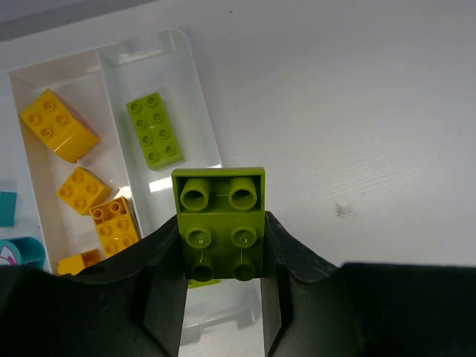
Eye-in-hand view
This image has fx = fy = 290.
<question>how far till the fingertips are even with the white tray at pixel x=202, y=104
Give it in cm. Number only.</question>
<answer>15</answer>
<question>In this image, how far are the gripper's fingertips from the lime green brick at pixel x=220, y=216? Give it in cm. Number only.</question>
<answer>4</answer>
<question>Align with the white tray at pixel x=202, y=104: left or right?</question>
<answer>left</answer>
